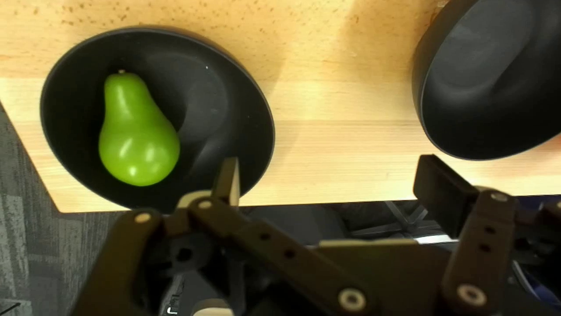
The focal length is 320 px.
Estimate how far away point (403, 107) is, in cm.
31.9
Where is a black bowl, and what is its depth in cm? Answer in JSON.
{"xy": [205, 96], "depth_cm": 28.8}
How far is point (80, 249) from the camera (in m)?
1.395
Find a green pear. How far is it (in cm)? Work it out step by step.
Pixel: (137, 136)
Endpoints: (103, 92), (160, 180)
Apparent span = √((160 − 103)² + (180 − 92)²) = 105 px
Physical span ≈ 8.5 cm
Depth = focal length × physical span / apparent span = 320 × 8.5 / 105 = 25.9 cm
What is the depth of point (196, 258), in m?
0.104
